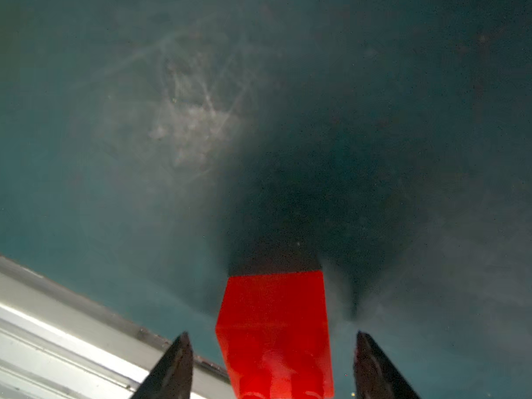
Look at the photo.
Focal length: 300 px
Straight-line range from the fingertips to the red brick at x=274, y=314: 21 millimeters.
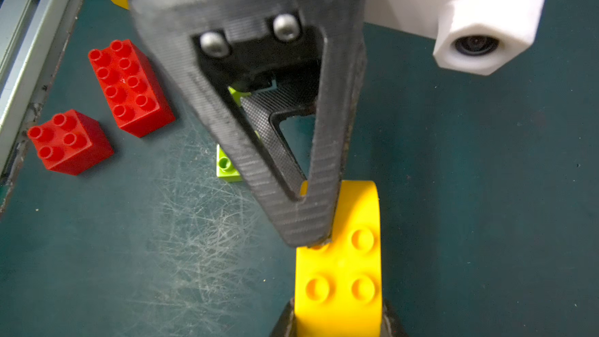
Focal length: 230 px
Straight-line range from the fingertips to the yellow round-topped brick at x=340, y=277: 20 millimeters.
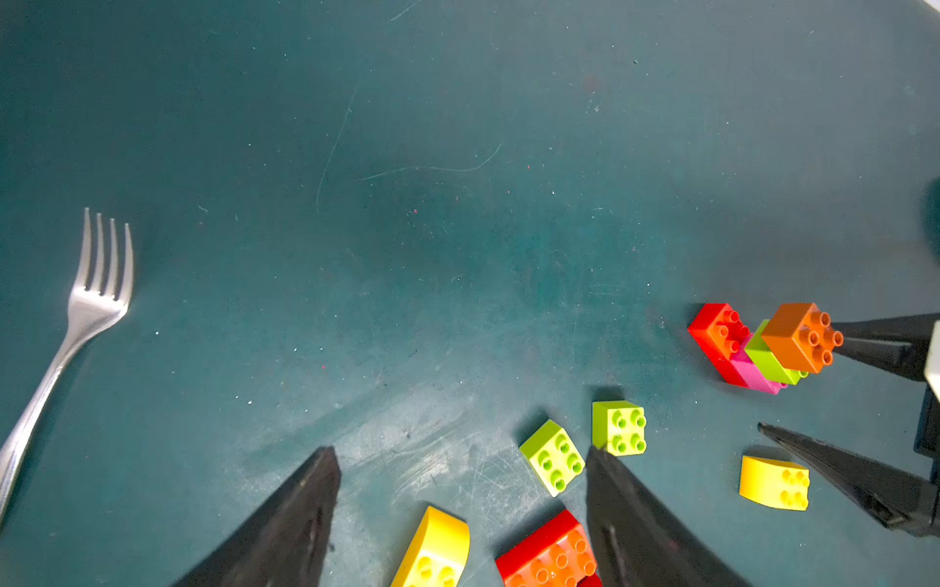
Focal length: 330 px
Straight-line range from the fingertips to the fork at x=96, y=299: 224 millimeters.
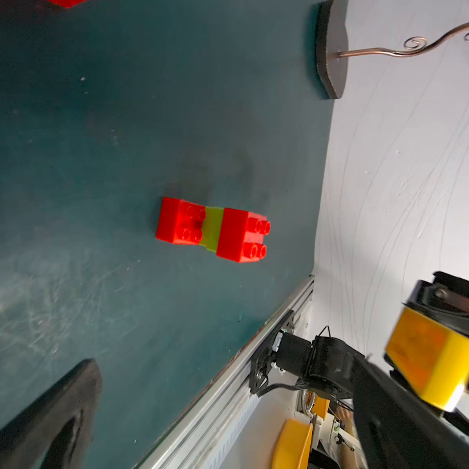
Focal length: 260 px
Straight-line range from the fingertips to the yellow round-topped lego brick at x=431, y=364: 104 millimeters.
